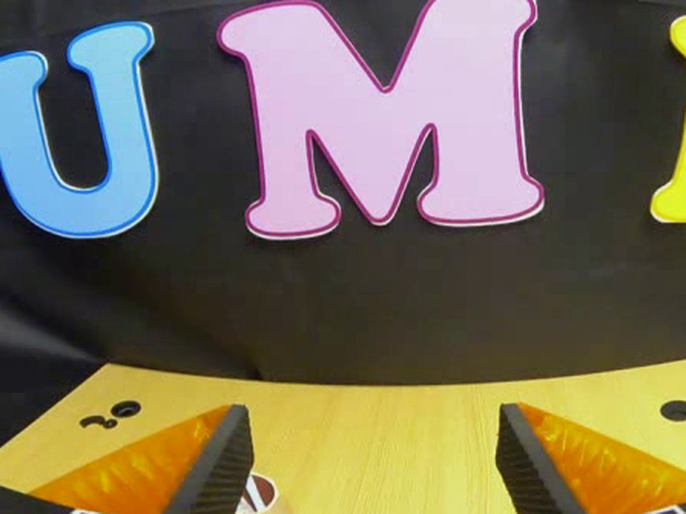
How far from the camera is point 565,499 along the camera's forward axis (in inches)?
3.58

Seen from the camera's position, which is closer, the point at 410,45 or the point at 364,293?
the point at 410,45

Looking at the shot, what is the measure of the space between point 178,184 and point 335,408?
432 mm

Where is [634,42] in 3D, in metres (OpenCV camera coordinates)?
(0.327, -0.264, 0.433)

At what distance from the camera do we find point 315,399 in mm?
754

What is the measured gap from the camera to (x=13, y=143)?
1.873 feet

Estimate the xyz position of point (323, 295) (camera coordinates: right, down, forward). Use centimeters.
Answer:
(-2.6, 5.7, 64.1)

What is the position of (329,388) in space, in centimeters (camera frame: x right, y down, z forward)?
(-2.4, 24.5, 77.9)

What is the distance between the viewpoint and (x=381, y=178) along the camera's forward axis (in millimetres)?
542

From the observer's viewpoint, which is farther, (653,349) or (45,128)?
(653,349)

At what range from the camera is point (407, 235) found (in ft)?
1.889

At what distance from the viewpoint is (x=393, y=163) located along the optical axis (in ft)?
1.746

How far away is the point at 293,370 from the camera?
748 mm

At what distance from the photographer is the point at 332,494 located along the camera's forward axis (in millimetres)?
538

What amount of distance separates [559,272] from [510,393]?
244 millimetres

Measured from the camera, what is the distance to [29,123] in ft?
1.819

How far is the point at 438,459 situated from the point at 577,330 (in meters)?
0.270

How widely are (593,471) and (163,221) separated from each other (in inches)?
23.57

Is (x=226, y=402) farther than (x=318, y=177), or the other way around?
(x=226, y=402)

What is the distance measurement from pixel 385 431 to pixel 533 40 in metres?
0.593

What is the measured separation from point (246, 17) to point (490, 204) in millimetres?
367

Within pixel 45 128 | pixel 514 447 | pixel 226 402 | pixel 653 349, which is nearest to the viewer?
pixel 514 447

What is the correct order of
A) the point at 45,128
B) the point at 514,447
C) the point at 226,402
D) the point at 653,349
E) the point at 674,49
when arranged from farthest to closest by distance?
1. the point at 226,402
2. the point at 653,349
3. the point at 45,128
4. the point at 674,49
5. the point at 514,447
